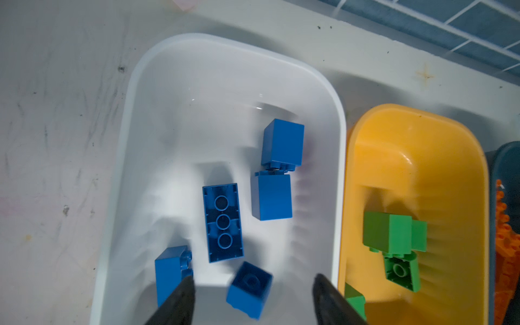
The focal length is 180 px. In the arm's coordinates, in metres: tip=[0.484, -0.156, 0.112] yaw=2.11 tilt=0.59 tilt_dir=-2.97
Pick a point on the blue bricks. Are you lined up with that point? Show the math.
Blue bricks: at (224, 222)
Going straight down, the gripper lands at: (233, 240)
Error right in the picture ≈ -0.008 m
Error up in the picture ≈ 0.016 m
Picture right, in the arm's axes = (cos(yaw), sin(yaw)) = (cos(2.11), sin(2.11)) = (-0.513, 0.858)
Picture up, in the arm's axes = (-sin(yaw), cos(yaw)) = (-0.858, -0.513)
Move = error right · picture right + error up · picture up = -0.008 · (-0.513, 0.858) + 0.016 · (-0.858, -0.513) = (-0.010, -0.015) m
New position = tip + move = (0.484, -0.156) + (-0.010, -0.015) = (0.474, -0.171) m
Length of the move = √((-0.010)² + (-0.015)²) = 0.018 m
Lined up (within 0.02 m)? 0.018 < 0.02, so yes
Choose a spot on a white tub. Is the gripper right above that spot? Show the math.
White tub: at (168, 98)
Going straight down, the gripper lands at: (233, 240)
Error right in the picture ≈ -0.057 m
Error up in the picture ≈ 0.119 m
Picture right, in the arm's axes = (cos(yaw), sin(yaw)) = (cos(2.11), sin(2.11)) = (-0.513, 0.858)
Picture up, in the arm's axes = (-sin(yaw), cos(yaw)) = (-0.858, -0.513)
Move = error right · picture right + error up · picture up = -0.057 · (-0.513, 0.858) + 0.119 · (-0.858, -0.513) = (-0.073, -0.110) m
New position = tip + move = (0.484, -0.156) + (-0.073, -0.110) = (0.411, -0.266) m
Length of the move = √((-0.073)² + (-0.110)²) = 0.132 m
Lined up (within 0.02 m)? 0.132 ≥ 0.02, so no
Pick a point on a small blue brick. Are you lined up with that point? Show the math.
Small blue brick: at (249, 289)
Going straight down, the gripper lands at: (233, 240)
Error right in the picture ≈ 0.014 m
Error up in the picture ≈ -0.039 m
Picture right, in the arm's axes = (cos(yaw), sin(yaw)) = (cos(2.11), sin(2.11)) = (-0.513, 0.858)
Picture up, in the arm's axes = (-sin(yaw), cos(yaw)) = (-0.858, -0.513)
Move = error right · picture right + error up · picture up = 0.014 · (-0.513, 0.858) + (-0.039) · (-0.858, -0.513) = (0.026, 0.032) m
New position = tip + move = (0.484, -0.156) + (0.026, 0.032) = (0.510, -0.124) m
Length of the move = √(0.026² + 0.032²) = 0.041 m
Lined up (within 0.02 m)? 0.041 ≥ 0.02, so no
